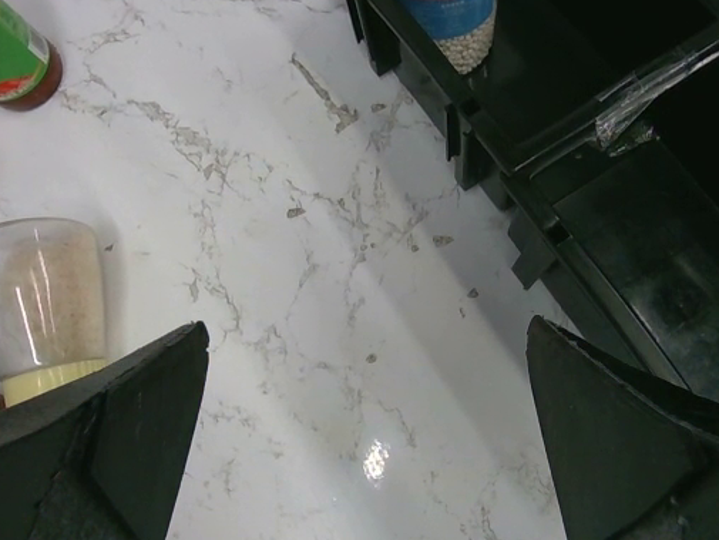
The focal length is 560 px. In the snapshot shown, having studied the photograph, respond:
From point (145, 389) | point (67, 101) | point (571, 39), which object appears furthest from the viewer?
point (67, 101)

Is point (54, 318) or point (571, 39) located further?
point (571, 39)

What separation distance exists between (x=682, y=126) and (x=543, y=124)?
70 millimetres

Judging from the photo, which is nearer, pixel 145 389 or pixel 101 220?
pixel 145 389

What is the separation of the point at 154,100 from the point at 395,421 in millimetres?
246

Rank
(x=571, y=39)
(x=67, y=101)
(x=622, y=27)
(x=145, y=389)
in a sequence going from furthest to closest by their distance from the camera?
1. (x=67, y=101)
2. (x=571, y=39)
3. (x=622, y=27)
4. (x=145, y=389)

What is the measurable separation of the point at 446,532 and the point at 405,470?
3.5 centimetres

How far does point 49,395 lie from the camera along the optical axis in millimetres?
98

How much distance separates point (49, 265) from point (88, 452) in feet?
0.754

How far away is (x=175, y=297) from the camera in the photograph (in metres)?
0.321

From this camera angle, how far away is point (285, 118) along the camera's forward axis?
1.106ft

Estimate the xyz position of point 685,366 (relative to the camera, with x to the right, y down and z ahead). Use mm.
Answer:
(163, 48, 273)

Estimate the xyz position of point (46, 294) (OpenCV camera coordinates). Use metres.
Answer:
(-0.159, 0.012, 0.284)

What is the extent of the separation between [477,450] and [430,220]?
0.124 metres

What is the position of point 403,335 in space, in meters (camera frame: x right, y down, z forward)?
(0.024, 0.035, 0.298)

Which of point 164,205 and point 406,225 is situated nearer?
point 406,225

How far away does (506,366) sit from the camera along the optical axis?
0.943ft

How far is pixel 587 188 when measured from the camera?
299 mm

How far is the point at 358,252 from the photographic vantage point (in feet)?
1.024

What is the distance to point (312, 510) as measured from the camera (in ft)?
0.934

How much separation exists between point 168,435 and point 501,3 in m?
0.316

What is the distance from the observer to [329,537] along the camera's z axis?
0.281 meters

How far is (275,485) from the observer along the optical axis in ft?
0.952
